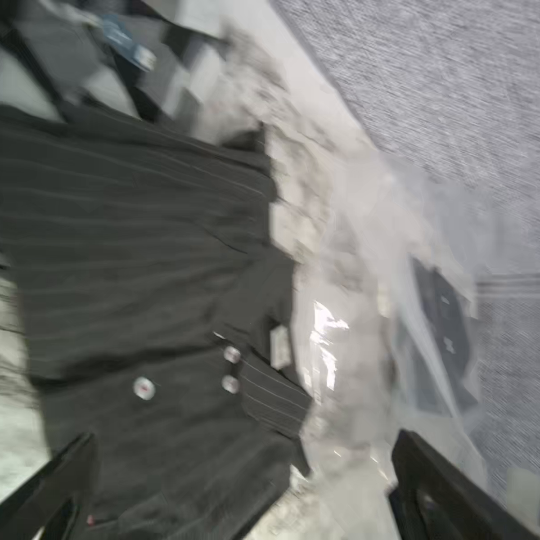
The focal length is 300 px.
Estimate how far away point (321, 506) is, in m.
0.366
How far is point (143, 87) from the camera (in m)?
0.227
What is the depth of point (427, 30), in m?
0.367
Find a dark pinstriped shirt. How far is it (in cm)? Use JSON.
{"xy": [153, 276], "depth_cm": 23.2}
